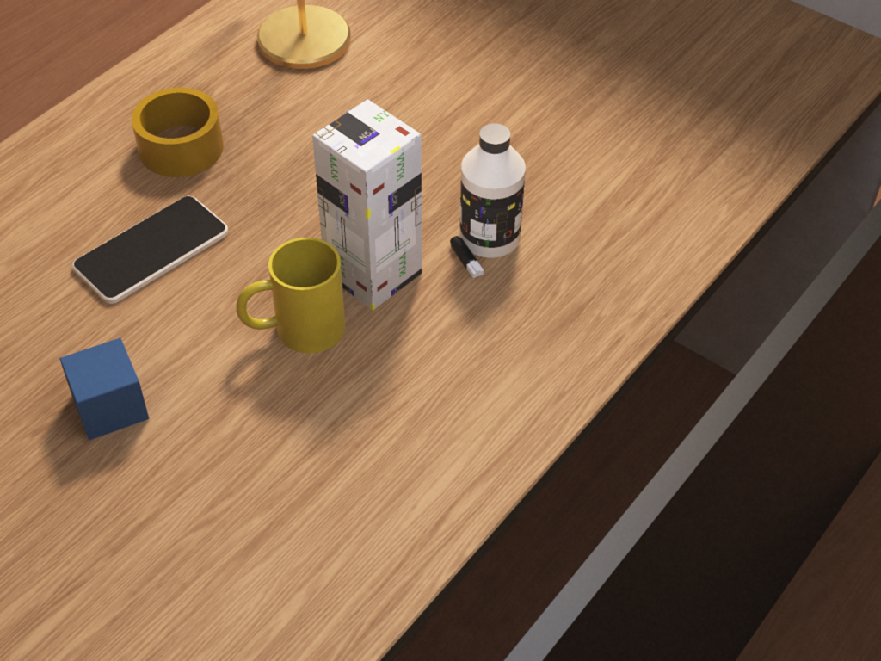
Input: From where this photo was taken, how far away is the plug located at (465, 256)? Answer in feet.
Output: Close to 4.5 feet.
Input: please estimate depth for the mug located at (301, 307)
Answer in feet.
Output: Estimated at 4.1 feet.
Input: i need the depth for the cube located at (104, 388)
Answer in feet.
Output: The depth is 4.0 feet.
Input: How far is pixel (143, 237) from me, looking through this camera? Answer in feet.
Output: Somewhere near 4.6 feet.
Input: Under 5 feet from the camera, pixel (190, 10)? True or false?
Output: False.
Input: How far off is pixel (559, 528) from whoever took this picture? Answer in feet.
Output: 6.6 feet, roughly.
